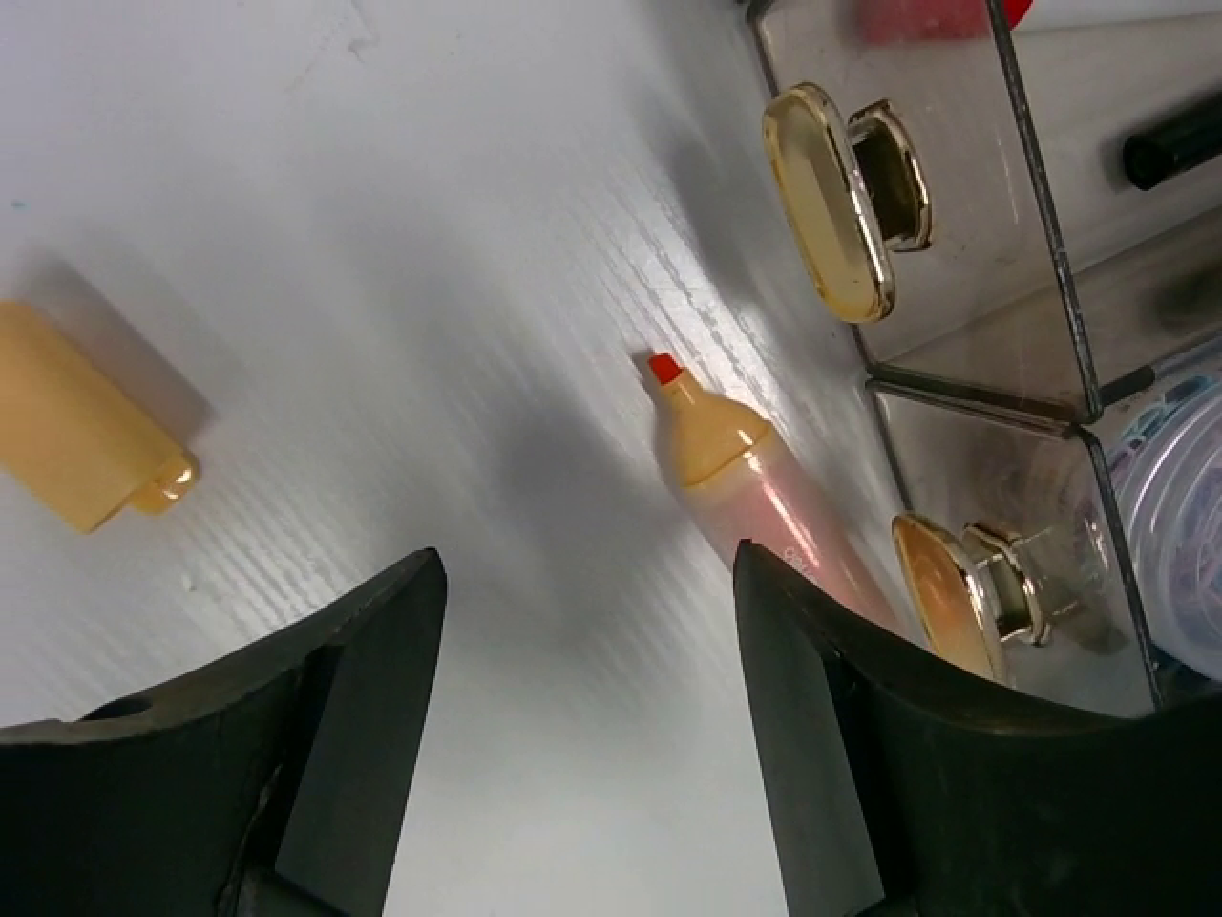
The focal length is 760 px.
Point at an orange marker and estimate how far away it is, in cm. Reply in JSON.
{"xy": [745, 486], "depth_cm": 16.6}
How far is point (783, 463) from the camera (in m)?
0.166
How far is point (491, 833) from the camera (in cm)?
17.9
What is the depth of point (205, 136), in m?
0.138
